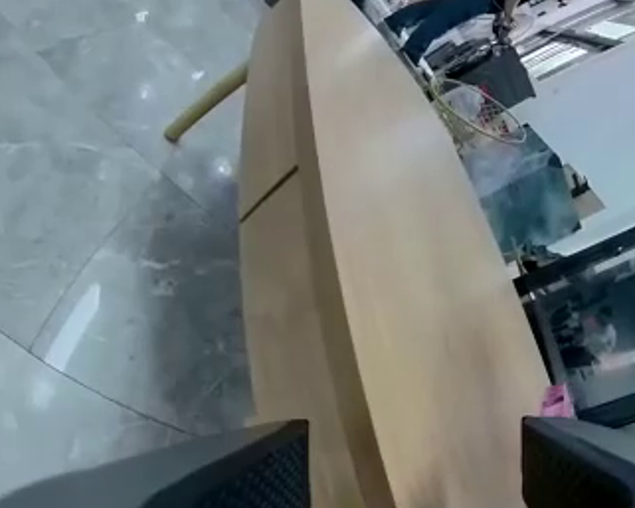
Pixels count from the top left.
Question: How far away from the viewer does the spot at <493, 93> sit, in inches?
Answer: Approximately 82.6 in.

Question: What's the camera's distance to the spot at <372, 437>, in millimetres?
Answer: 96 mm, roughly.

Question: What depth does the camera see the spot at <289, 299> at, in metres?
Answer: Estimated at 0.150 m.

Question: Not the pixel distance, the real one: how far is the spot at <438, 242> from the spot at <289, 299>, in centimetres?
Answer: Around 15.0 cm.

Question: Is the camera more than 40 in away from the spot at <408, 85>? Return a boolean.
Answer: false

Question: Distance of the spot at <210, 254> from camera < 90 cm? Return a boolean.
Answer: true

